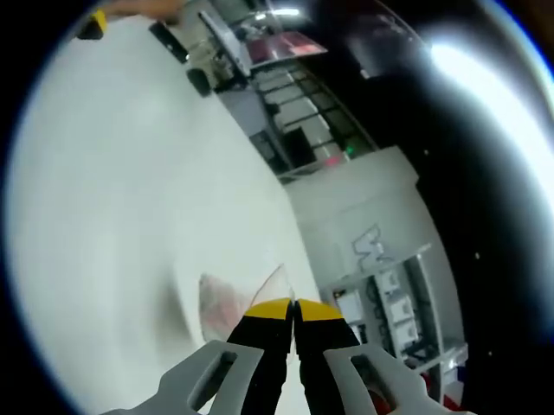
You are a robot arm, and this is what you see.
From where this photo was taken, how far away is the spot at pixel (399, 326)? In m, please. 1.50 m from the camera.
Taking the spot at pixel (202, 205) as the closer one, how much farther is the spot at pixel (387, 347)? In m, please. About 1.61 m.
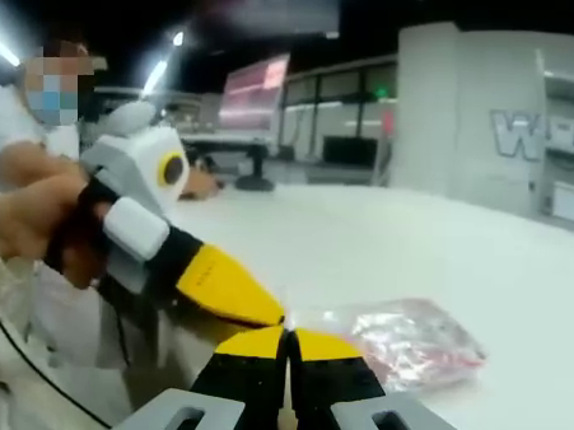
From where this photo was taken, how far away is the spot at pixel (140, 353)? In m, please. 0.11 m from the camera.
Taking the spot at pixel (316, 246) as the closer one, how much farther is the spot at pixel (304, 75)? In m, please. About 4.02 m.
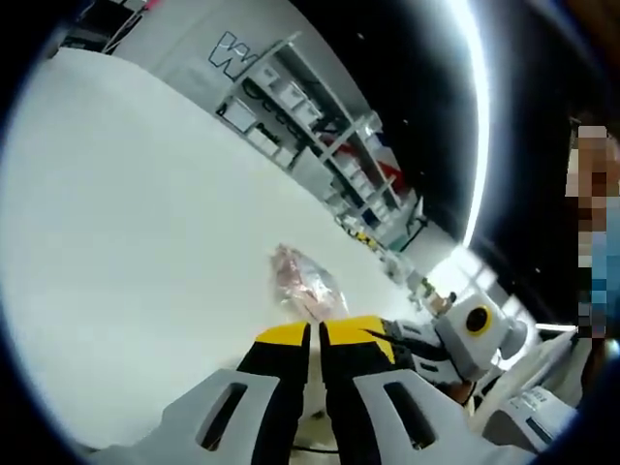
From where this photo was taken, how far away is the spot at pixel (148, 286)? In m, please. 0.07 m from the camera.
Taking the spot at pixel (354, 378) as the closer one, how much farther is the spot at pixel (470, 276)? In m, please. About 3.96 m.
